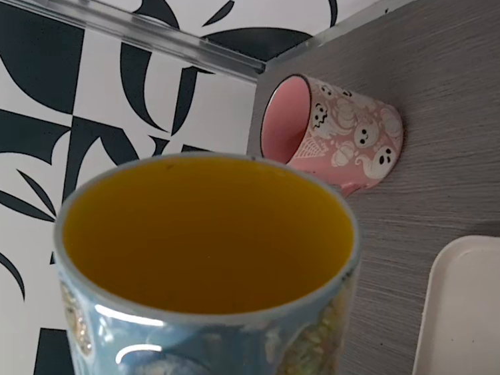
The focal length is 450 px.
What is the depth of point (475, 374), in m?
0.349
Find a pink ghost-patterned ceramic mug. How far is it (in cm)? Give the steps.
Location: (333, 132)
Edges: (268, 103), (395, 163)
Size in pixels = sqrt((395 - 268)^2 + (163 - 103)^2) = 140 px
True size ≈ 13.9 cm
Depth = focal length * true size / size in pixels = 450 * 13.9 / 140 = 44.7 cm
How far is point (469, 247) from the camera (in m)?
0.363
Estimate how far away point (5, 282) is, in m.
0.699
